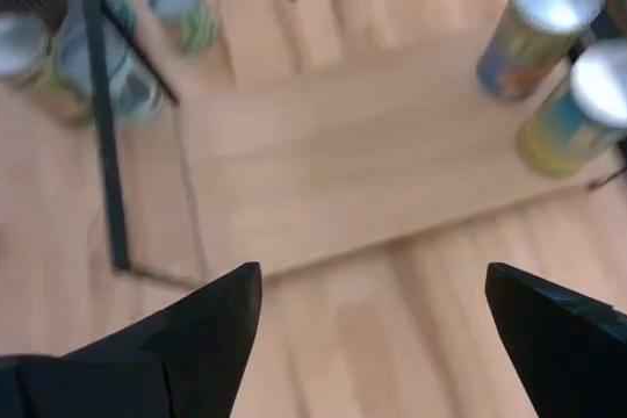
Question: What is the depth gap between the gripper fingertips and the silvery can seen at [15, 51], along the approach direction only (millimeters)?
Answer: About 278 mm

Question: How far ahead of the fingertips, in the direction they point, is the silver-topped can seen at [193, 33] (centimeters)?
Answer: About 38.0 cm

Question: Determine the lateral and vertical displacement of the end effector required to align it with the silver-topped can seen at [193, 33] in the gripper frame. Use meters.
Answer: Left 0.184 m, up 0.096 m

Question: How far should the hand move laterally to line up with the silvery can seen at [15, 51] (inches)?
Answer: Left 12.3 in

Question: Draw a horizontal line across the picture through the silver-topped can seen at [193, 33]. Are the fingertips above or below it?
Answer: Below

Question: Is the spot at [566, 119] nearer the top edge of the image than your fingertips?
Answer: Yes

